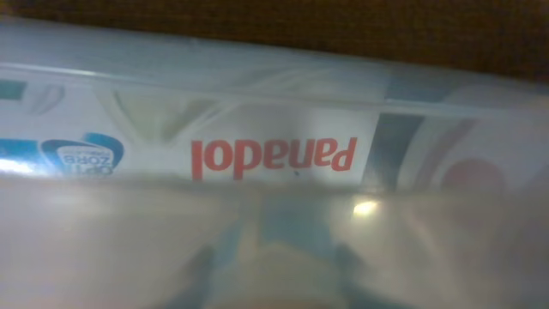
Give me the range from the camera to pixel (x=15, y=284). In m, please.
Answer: approximately 0.123 m
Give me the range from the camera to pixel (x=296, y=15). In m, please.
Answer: approximately 0.091 m
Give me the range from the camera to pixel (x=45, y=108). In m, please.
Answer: approximately 0.093 m
